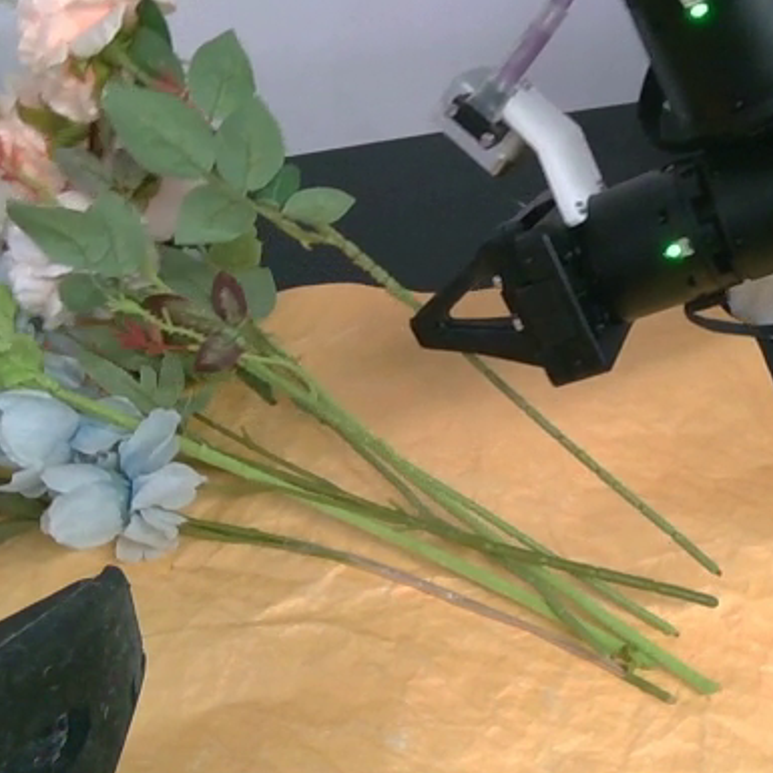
After flipping this image so top swaps with bottom, is the bouquet near (59, 430) on the right or left? Answer: left
With x increasing rightward, is the step dx from the image centre to the bouquet near (59, 430) positive? Answer: no
